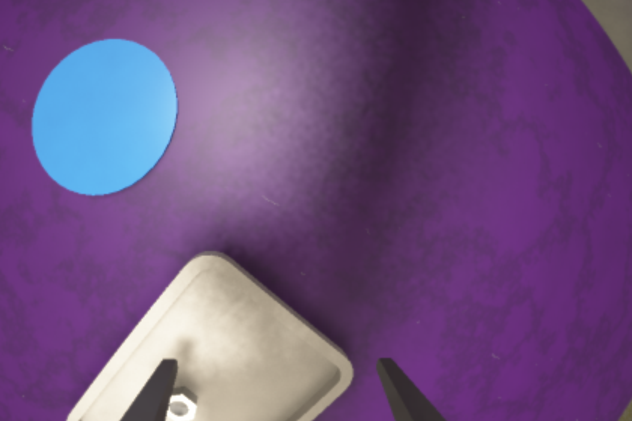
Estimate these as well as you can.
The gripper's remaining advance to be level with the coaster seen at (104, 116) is 7 cm.
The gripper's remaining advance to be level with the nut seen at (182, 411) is 4 cm.
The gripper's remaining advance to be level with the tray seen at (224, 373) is 5 cm.
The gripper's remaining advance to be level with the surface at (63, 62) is 7 cm.
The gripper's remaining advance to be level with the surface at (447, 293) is 6 cm.
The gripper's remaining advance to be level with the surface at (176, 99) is 7 cm.
